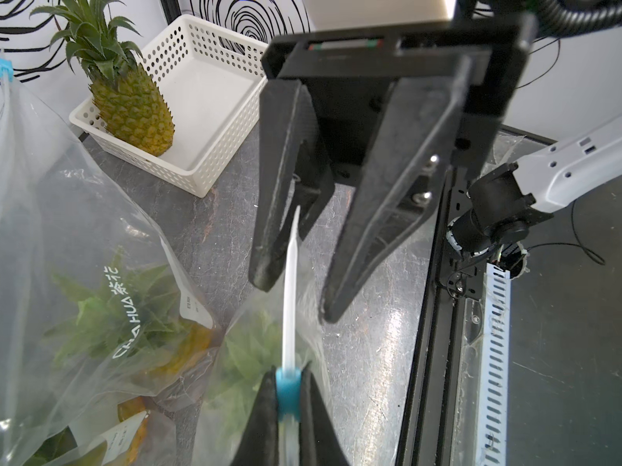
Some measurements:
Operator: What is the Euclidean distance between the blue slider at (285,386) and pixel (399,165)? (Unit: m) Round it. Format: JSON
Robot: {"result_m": 0.08}
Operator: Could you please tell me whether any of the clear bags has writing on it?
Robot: Yes, it does.
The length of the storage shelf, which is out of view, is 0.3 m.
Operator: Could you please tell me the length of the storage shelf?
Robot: The storage shelf is 0.3 m long.
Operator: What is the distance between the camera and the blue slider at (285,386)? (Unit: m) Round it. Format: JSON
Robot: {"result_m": 0.08}
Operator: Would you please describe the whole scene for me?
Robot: A dark gripper is positioned over a grey tabletop, with a white strip and a light blue piece near its fingers. Clear plastic bags with pineapples inside lie on the left, and another pineapple sits in a white basket behind them. On the right there is a white and black robot arm beside a perforated white strip.
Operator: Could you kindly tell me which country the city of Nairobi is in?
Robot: Nairobi is in Kenya.
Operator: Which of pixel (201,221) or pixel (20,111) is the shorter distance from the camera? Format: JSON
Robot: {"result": "pixel (20,111)"}
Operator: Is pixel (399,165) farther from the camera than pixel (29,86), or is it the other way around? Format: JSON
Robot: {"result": "pixel (29,86)"}
